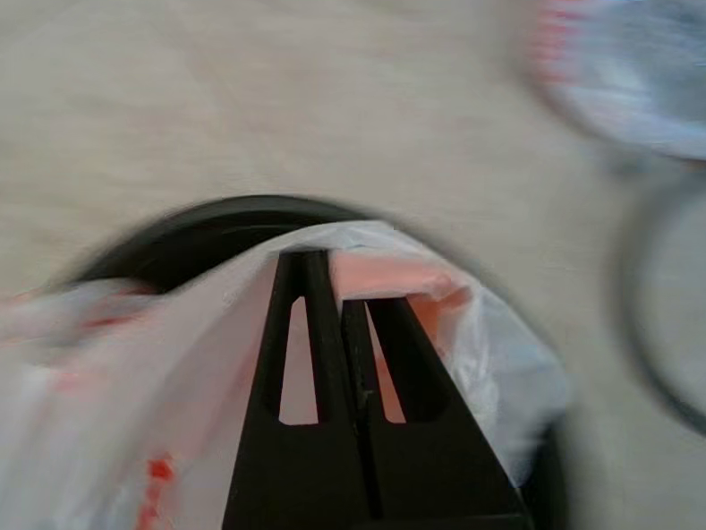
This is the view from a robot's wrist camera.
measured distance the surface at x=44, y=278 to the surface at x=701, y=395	58 cm
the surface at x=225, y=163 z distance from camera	53 cm
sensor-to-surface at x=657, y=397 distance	53 cm
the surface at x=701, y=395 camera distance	53 cm
